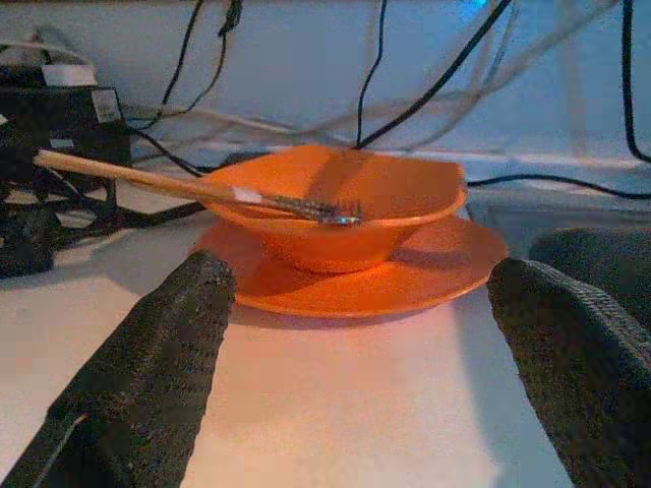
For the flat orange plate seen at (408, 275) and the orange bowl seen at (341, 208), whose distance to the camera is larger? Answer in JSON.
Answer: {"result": "orange bowl"}
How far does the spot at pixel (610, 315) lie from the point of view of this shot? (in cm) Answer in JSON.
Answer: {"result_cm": 6.9}
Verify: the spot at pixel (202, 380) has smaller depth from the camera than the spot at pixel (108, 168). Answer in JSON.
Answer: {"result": true}
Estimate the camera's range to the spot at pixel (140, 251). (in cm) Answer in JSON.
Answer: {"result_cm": 34.2}
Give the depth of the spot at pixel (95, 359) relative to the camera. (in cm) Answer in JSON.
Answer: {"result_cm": 6.5}
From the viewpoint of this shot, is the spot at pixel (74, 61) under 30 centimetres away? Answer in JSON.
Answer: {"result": false}
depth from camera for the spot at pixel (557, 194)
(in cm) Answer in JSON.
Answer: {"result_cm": 46.1}
